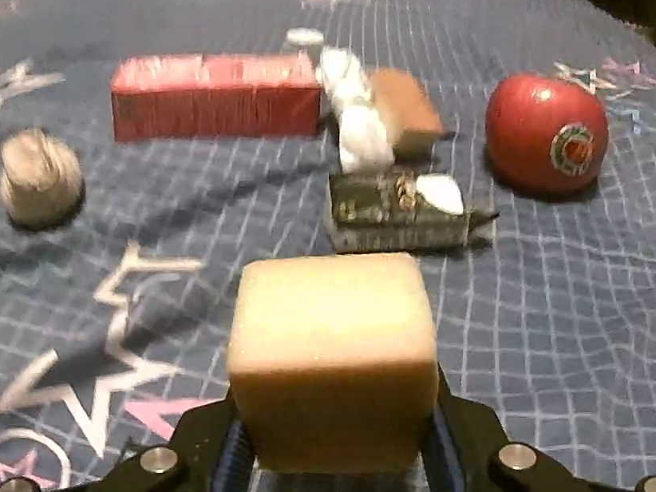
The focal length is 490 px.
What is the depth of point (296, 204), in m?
0.25
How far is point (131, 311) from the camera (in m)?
0.18
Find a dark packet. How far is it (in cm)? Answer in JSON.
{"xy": [400, 209], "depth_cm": 22.4}
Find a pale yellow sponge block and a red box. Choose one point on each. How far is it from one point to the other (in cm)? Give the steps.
Pale yellow sponge block: pixel (332, 361), depth ≈ 8.9 cm
Red box: pixel (216, 97), depth ≈ 28.4 cm
Difference across the image ≈ 13.5 cm
Depth difference = 28.4 - 8.9 = 19.5 cm
Straight-line distance = √(difference across the image² + depth difference²) = √(13.5² + 19.5²) = 23.7 cm
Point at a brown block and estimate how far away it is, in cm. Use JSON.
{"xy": [408, 113], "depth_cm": 28.0}
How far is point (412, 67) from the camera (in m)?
0.41
